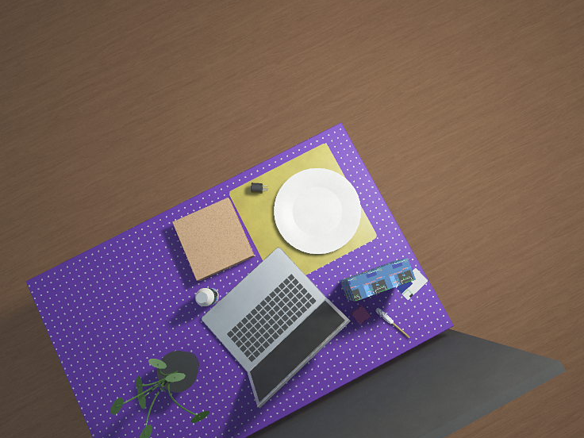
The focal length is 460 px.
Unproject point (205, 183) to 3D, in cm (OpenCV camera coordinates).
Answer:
(-41.3, -16.8, 218.6)

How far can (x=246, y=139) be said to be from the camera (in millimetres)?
2214

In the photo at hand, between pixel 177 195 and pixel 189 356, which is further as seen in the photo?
pixel 177 195

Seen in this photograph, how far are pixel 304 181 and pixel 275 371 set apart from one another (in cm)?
57.1

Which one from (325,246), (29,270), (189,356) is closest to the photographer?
(189,356)

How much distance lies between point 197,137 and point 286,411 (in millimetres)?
1367

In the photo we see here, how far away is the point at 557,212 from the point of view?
2.142 meters

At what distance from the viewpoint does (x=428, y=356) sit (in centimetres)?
130.7

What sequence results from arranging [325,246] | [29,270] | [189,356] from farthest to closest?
[29,270]
[325,246]
[189,356]

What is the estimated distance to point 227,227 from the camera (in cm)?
137.4

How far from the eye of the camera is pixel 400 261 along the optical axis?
1193mm

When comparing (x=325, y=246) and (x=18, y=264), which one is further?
(x=18, y=264)

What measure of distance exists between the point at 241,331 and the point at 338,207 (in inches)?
18.79

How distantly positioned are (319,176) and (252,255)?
32.2 cm

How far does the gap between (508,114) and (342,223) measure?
4.253 feet

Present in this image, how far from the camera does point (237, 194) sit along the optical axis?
56.79 inches

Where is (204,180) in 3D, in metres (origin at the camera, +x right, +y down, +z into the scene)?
(-0.417, -0.183, 2.188)

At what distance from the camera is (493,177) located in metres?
2.170

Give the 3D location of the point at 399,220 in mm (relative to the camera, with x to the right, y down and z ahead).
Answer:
(503, 6, 2148)

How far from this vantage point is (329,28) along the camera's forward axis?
2.289m

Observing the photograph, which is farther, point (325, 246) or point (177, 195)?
point (177, 195)

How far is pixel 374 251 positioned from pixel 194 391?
26.90 inches

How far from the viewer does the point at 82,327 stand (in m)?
1.392
